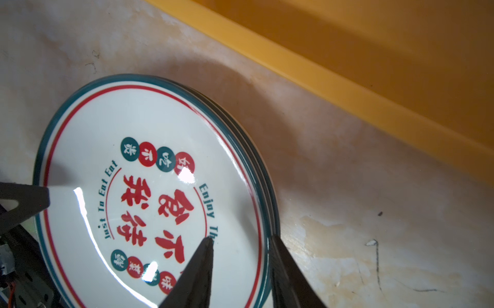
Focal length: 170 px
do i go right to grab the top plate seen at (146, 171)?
no
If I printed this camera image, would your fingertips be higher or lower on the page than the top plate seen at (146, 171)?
lower
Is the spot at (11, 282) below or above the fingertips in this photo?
below
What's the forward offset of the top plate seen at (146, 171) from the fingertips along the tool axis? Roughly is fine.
about 0.05 meters
